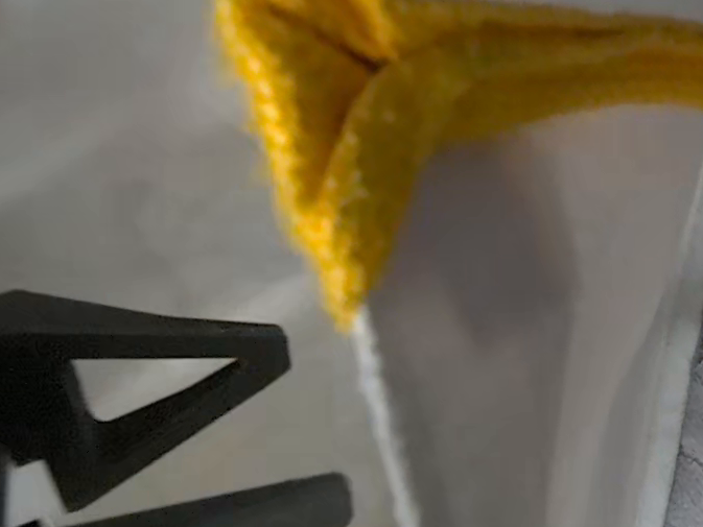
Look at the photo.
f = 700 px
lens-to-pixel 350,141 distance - 0.063 metres
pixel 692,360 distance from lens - 0.266 metres
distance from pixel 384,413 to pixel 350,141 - 0.024 metres
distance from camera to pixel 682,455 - 0.270 metres
